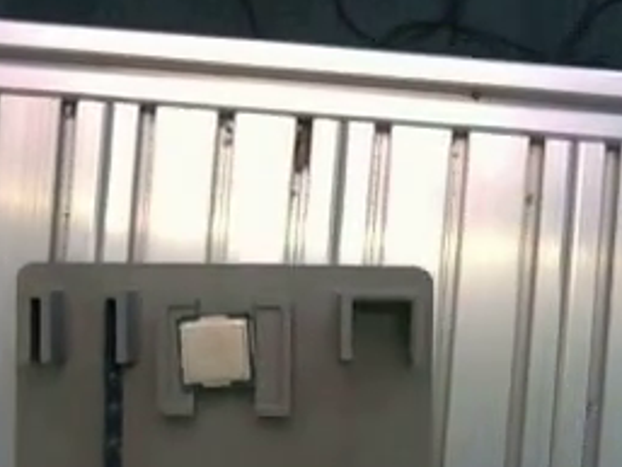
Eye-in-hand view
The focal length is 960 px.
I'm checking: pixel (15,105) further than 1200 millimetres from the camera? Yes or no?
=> no
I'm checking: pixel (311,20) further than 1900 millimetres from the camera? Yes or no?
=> no
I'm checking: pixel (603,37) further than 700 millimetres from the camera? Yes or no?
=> yes
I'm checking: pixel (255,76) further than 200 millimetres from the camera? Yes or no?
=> yes
